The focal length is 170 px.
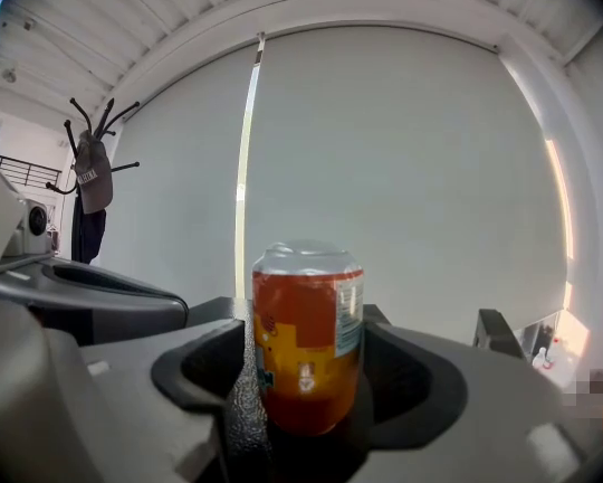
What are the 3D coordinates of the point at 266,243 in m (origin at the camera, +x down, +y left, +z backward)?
(0.006, 0.132, -0.622)

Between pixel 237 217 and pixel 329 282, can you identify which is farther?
pixel 237 217

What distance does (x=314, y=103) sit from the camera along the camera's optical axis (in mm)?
601

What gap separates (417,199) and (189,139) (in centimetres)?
113.5

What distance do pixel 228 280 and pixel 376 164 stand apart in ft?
2.377

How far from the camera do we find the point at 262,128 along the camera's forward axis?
64.7 centimetres

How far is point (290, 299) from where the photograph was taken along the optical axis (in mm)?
67

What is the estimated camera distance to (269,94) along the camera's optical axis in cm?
65.1

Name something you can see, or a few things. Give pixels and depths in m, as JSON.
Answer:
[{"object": "orange drink can", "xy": [308, 335], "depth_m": 0.066}]

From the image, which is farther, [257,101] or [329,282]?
[257,101]

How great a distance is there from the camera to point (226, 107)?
70.4 centimetres

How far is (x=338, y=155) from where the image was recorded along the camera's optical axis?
1.882ft

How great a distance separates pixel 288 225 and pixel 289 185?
6.01 inches

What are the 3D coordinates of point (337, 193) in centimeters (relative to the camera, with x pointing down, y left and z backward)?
(-16.7, -12.7, -57.1)

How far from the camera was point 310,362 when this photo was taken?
6.6 centimetres

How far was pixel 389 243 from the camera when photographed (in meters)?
0.530

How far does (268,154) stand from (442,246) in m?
0.743

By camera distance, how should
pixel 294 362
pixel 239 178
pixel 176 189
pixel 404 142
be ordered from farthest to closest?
1. pixel 176 189
2. pixel 239 178
3. pixel 404 142
4. pixel 294 362
